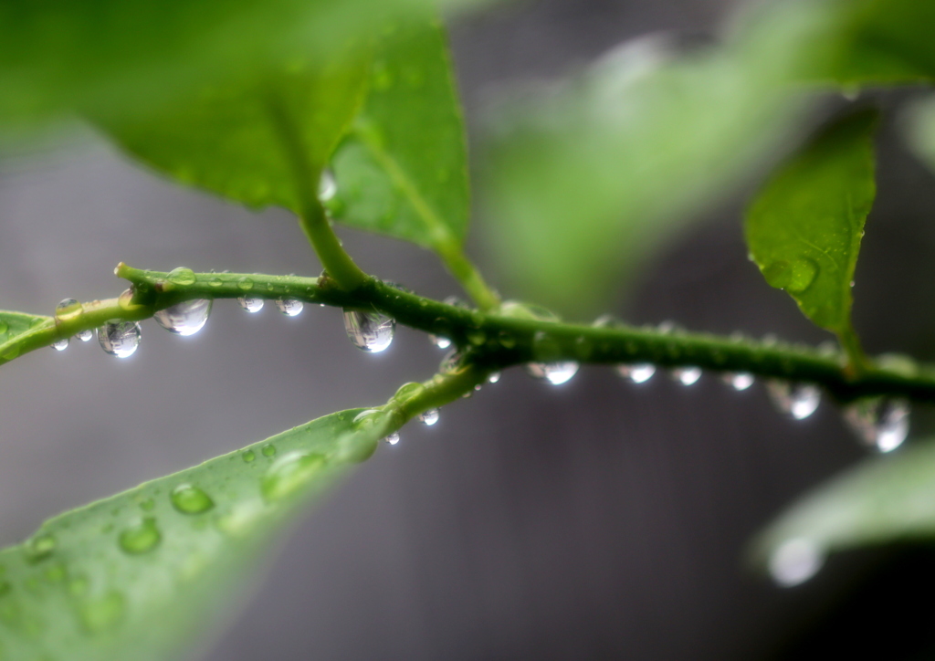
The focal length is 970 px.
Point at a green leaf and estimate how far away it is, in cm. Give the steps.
Position in the image: (254, 130)
Edges: (133, 154), (360, 100)
Size in pixels = sqrt((360 - 133)^2 + (154 - 100)^2) = 233 px
Physical size: about 1.5 cm
Distance = focal length * physical size / size in pixels = 970 * 1.5 / 233 = 6.2 cm
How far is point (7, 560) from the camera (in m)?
0.065
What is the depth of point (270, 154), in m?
0.066
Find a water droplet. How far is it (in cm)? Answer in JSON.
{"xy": [289, 474], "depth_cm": 6.1}
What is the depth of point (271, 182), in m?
0.068
